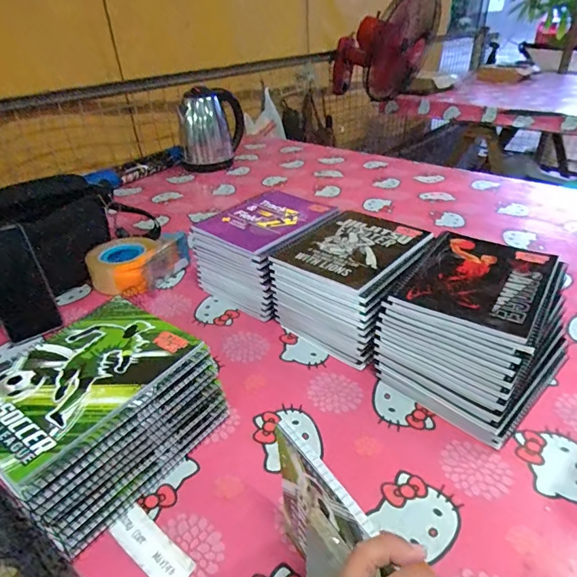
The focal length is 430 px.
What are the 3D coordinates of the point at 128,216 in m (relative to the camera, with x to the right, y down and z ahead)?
(-0.354, -0.160, 0.950)

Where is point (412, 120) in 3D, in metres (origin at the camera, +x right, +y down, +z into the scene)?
(0.630, -0.850, 2.182)

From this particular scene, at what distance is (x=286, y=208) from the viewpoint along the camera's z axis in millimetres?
720

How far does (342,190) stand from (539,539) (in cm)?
86.2

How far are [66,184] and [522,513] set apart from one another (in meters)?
0.773

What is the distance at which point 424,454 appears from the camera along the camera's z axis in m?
0.454

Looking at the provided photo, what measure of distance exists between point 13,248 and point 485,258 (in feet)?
2.181

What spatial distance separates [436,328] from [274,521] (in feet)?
0.852

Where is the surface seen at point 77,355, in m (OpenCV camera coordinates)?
(-0.217, 0.069, 0.443)

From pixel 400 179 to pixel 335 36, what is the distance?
129.3 cm

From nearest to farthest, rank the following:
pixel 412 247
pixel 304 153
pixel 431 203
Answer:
pixel 412 247, pixel 431 203, pixel 304 153

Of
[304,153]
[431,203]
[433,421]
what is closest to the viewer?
[433,421]

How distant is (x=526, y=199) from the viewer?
40.25 inches

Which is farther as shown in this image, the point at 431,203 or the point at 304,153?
the point at 304,153

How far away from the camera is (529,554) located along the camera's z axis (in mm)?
370

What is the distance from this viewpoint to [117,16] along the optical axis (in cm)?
133.0

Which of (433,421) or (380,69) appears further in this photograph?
(380,69)

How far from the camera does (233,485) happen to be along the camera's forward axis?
17.06 inches

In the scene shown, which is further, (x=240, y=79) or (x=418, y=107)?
(x=418, y=107)

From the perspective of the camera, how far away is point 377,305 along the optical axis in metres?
0.513

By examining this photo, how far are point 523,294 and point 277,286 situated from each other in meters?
0.307

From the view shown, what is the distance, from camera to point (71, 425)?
0.369m

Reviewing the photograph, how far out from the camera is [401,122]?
2210 mm
